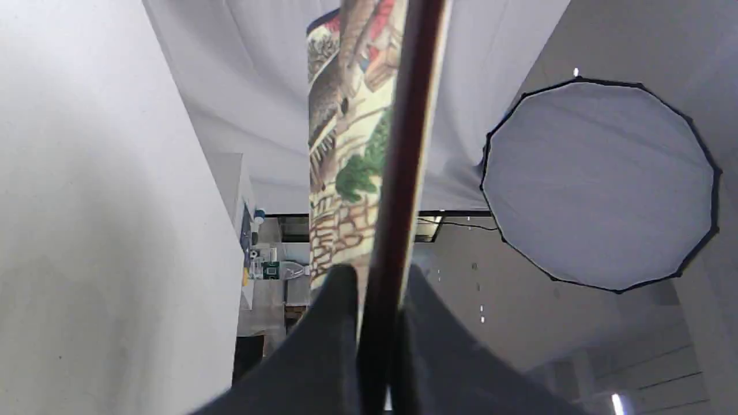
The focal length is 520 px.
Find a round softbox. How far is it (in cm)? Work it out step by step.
Location: (598, 186)
Opposite edges: (483, 171), (716, 198)
Size in pixels = sqrt((716 - 483)**2 + (198 - 171)**2) = 235 px
Actual size ~ 83.1 cm
Distance from the camera = focal length * actual size / size in pixels = 520 * 83.1 / 235 = 183.9 cm
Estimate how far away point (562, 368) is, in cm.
421.9
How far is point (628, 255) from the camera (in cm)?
185.7
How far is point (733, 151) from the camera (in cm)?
339.8
